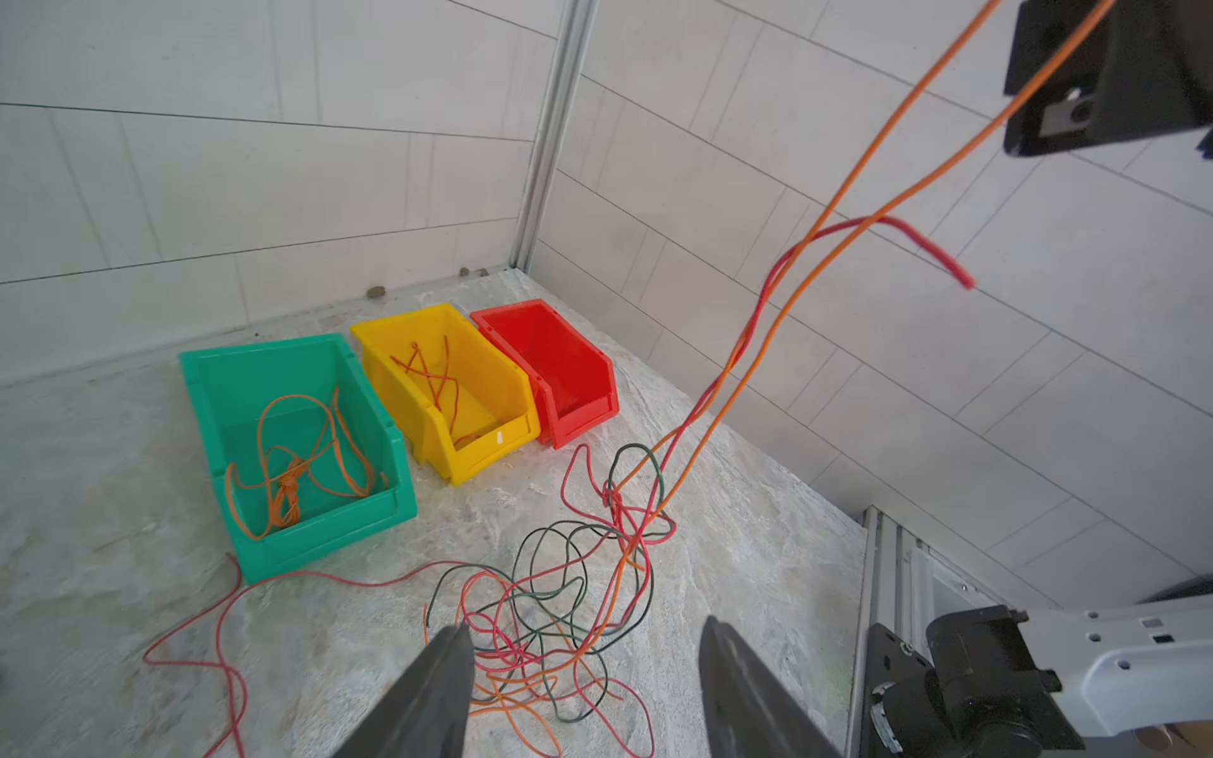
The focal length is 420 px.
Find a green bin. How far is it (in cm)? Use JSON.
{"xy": [327, 537], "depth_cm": 31.9}
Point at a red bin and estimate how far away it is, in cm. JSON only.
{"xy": [585, 410], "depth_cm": 50.3}
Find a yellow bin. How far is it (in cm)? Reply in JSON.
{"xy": [486, 452], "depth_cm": 41.6}
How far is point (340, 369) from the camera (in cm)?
39.8
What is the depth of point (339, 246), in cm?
53.3
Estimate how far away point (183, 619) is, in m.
0.28
